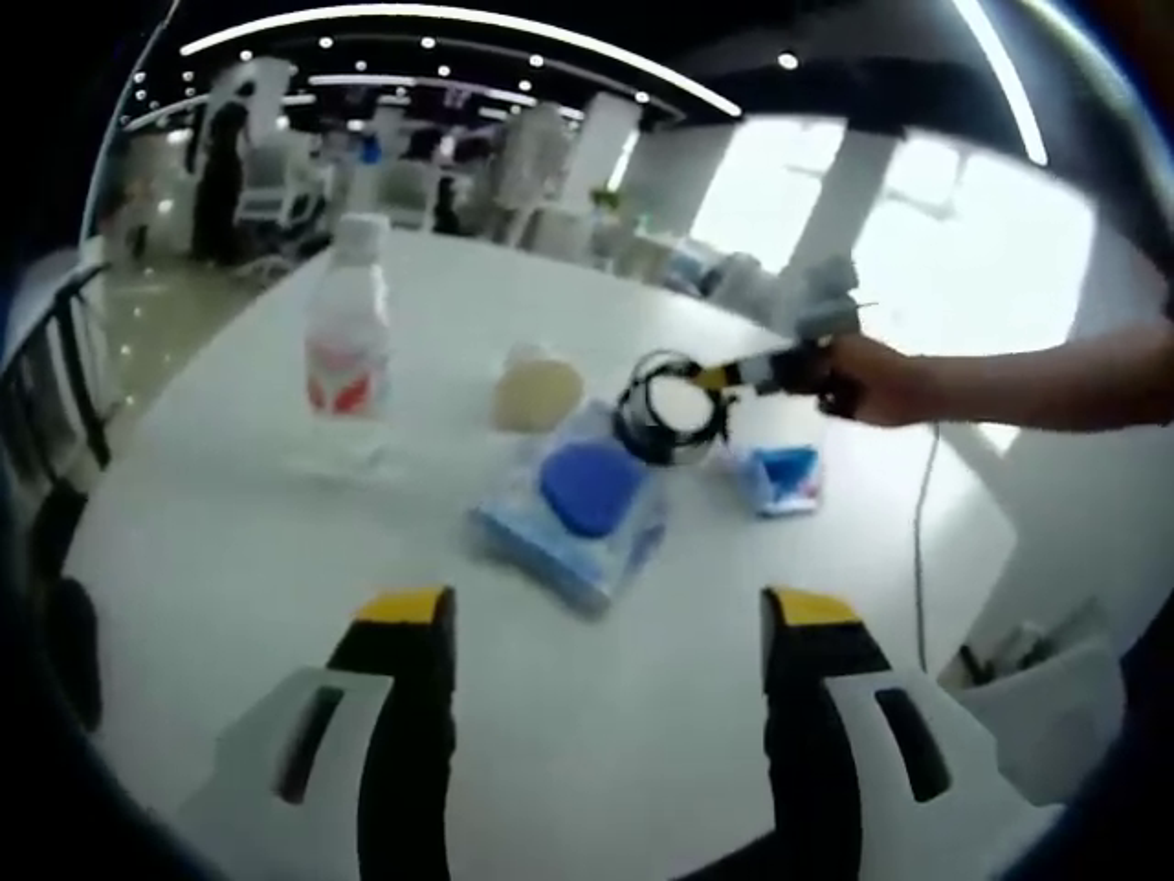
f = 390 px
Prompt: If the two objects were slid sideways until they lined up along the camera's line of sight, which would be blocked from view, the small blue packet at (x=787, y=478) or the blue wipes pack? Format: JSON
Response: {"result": "the small blue packet"}

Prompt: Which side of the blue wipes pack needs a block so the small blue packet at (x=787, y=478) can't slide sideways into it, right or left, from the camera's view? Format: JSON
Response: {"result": "right"}

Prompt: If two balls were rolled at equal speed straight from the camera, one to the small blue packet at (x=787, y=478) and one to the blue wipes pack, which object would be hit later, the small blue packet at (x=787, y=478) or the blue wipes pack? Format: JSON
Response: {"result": "the small blue packet"}

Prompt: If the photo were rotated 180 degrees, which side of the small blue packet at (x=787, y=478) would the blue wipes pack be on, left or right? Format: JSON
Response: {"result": "right"}

